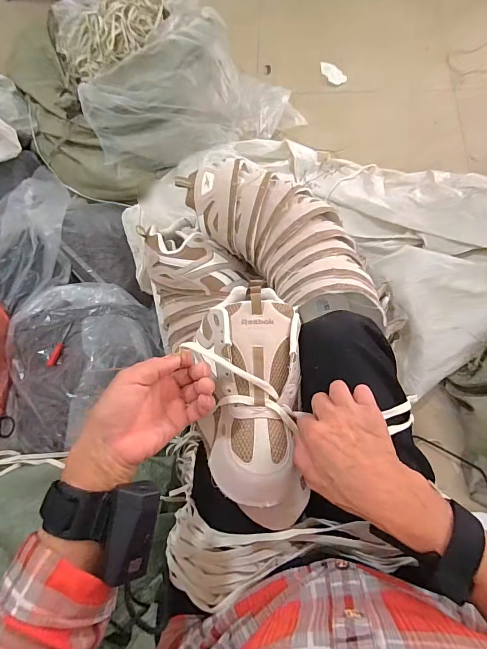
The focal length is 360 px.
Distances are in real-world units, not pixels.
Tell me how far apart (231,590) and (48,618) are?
0.169 metres

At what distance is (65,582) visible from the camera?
0.856 ft

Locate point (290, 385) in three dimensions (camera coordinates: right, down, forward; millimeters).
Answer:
(50, 64, 376)

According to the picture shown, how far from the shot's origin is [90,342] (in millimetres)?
707

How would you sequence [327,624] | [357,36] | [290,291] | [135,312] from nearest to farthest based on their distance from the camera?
[327,624]
[290,291]
[135,312]
[357,36]

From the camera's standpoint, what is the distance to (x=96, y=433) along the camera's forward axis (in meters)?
0.299

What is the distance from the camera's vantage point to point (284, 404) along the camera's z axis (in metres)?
0.372

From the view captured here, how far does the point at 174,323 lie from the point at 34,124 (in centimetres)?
80.6

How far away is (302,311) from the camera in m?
0.593

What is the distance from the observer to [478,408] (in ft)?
2.321

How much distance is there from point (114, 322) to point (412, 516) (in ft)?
2.095

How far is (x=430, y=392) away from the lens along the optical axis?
2.632ft

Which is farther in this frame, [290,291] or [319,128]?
[319,128]

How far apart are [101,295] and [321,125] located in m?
0.816

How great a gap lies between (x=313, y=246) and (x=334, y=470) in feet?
1.123

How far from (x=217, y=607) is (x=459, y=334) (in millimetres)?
682

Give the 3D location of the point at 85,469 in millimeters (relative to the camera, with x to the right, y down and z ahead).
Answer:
(-128, 118, 291)

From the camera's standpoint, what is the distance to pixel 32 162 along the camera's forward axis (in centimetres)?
97.4

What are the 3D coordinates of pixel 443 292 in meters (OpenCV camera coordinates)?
(0.446, -0.072, 0.794)

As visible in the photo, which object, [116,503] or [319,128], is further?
[319,128]

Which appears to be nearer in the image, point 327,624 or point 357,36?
point 327,624

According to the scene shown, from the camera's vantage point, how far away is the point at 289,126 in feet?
3.538

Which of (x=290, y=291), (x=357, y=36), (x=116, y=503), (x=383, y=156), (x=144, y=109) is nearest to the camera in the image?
(x=116, y=503)
